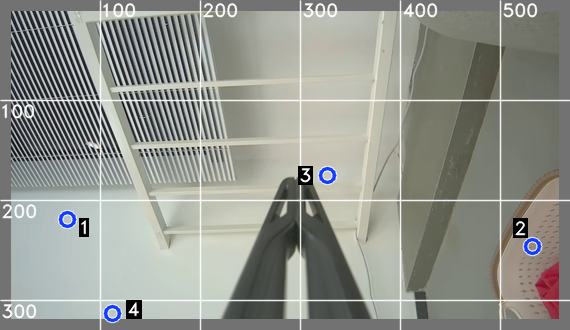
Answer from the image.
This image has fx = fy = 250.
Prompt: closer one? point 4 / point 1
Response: The nearer one is point 4.

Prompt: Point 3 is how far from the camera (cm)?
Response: It's 115.9 cm away.

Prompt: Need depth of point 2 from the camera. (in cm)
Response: I'd say 40.4 cm.

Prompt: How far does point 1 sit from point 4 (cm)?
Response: That's roughly 50.2 cm.

